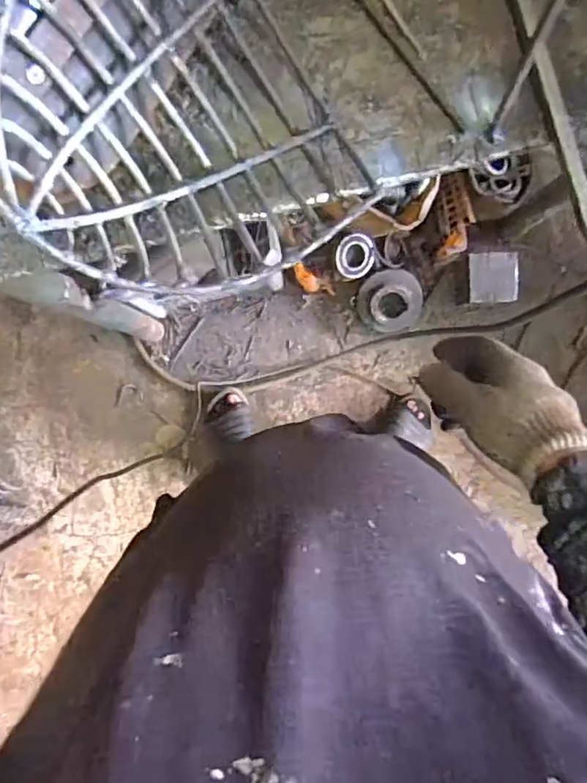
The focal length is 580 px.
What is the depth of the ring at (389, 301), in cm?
121.9
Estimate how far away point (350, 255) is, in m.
1.195
